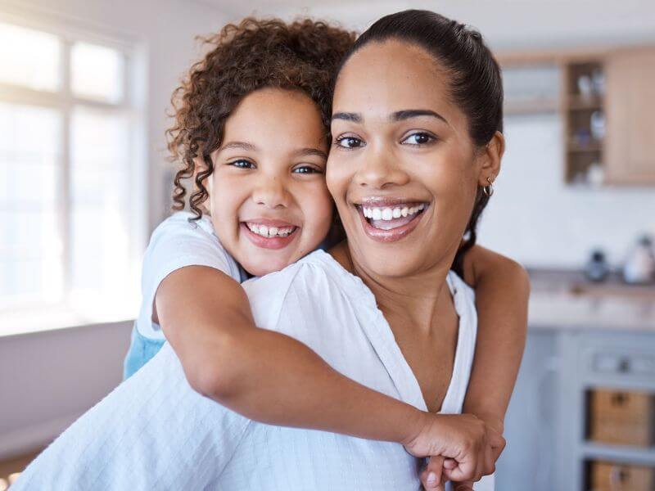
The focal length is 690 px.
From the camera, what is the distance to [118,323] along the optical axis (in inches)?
226

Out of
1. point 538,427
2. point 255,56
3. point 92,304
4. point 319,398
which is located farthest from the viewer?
point 92,304

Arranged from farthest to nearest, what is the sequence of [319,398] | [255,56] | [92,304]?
1. [92,304]
2. [255,56]
3. [319,398]

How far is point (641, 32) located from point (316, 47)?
249 inches

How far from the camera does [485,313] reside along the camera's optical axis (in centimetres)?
130

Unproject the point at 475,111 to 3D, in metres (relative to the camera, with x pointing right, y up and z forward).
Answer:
(0.22, 0.20, 1.02)

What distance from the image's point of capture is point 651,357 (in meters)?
3.12

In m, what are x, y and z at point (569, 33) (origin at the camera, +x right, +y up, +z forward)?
(2.35, 2.07, 6.70)

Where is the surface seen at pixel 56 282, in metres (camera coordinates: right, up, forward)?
(-2.20, -0.30, 5.57)

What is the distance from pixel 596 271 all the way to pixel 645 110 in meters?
1.51

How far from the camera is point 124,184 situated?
20.0 ft

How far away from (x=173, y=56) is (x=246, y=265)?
5546 millimetres

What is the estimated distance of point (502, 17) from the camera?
662 cm

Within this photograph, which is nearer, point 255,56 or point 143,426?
point 143,426

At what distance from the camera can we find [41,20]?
5.11 meters

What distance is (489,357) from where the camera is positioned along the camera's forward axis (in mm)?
1188

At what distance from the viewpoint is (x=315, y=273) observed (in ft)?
3.18

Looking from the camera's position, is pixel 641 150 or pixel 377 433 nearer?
pixel 377 433

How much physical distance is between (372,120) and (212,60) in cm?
47

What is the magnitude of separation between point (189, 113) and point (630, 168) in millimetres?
5874

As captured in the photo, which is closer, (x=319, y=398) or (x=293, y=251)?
(x=319, y=398)

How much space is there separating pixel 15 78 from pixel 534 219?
16.1 ft

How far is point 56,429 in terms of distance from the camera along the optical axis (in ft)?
16.7
